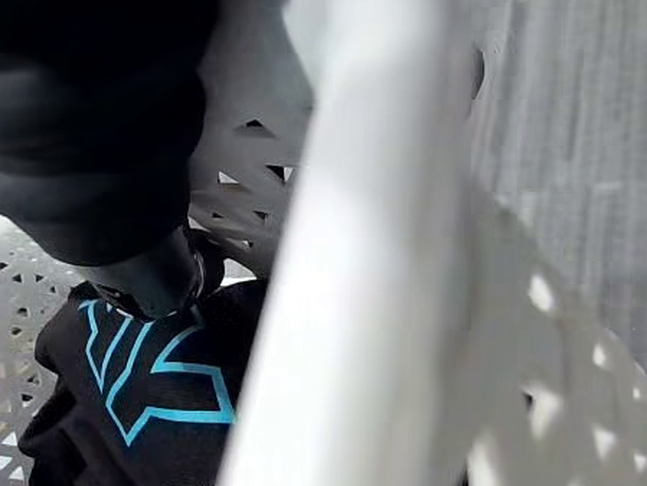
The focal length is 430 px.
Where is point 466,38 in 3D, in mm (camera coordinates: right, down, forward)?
(20, -28, 62)

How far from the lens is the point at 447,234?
5.8cm

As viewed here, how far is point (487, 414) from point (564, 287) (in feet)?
0.119

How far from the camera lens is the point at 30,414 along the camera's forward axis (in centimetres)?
20.1

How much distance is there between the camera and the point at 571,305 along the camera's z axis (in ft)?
0.304

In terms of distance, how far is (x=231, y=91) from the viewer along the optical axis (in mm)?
67

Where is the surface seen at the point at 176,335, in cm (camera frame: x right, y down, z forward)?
(-3.7, 2.3, 10.8)

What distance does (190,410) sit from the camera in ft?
0.330

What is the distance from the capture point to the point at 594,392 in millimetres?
100

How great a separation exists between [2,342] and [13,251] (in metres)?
0.044

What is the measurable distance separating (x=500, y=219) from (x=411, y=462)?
4.2 centimetres

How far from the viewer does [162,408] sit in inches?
4.00

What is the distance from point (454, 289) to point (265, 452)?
32 millimetres

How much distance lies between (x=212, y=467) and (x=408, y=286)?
2.85 inches

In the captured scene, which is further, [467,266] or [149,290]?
[149,290]

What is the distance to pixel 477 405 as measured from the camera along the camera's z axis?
6.7 centimetres

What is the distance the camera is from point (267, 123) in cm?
7.2

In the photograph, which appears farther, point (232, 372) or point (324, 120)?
point (232, 372)

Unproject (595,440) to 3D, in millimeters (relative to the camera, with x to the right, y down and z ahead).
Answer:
(58, 42, 101)

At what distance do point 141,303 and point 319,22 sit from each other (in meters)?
0.074
